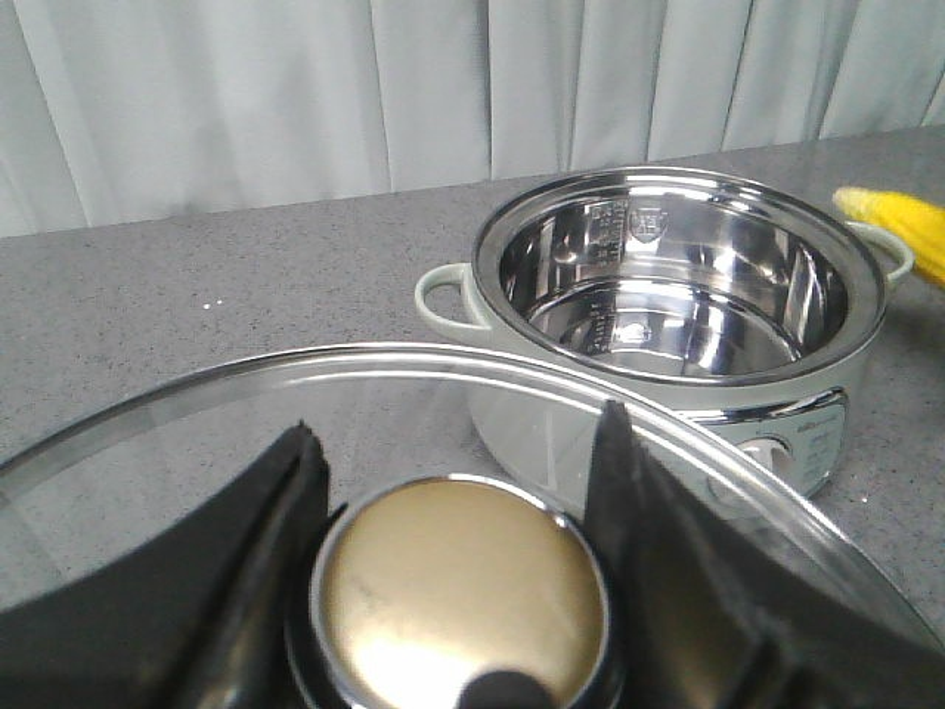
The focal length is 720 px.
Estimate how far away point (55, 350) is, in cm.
59.6
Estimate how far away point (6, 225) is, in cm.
74.1
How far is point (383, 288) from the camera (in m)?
0.66
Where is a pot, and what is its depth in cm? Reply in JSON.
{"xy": [697, 288], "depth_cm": 52.7}
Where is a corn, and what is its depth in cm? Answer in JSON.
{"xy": [910, 217], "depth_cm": 46.7}
